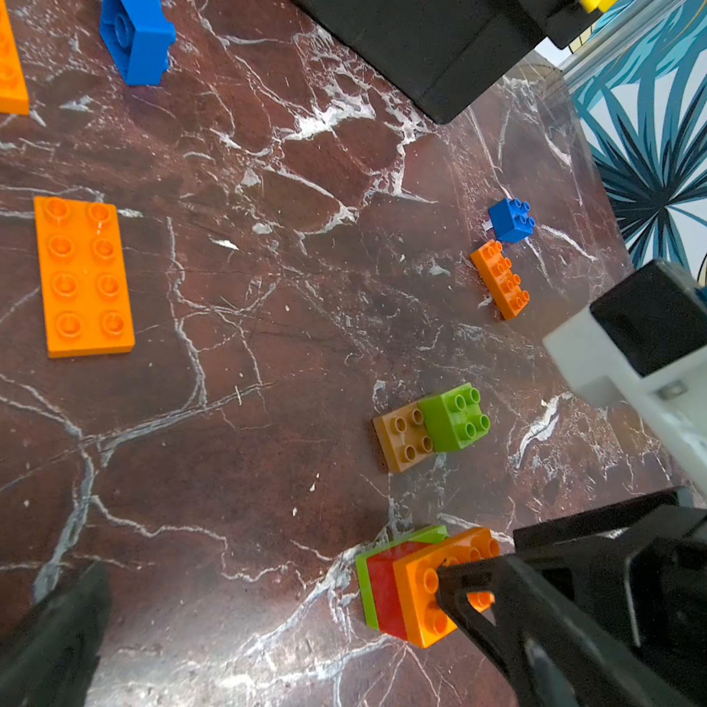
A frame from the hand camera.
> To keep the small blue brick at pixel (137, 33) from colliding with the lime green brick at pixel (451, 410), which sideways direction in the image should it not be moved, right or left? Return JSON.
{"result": "right"}
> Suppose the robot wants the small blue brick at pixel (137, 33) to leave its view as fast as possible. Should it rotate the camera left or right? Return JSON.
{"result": "right"}
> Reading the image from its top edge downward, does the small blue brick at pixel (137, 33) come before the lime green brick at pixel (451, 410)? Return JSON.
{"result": "yes"}
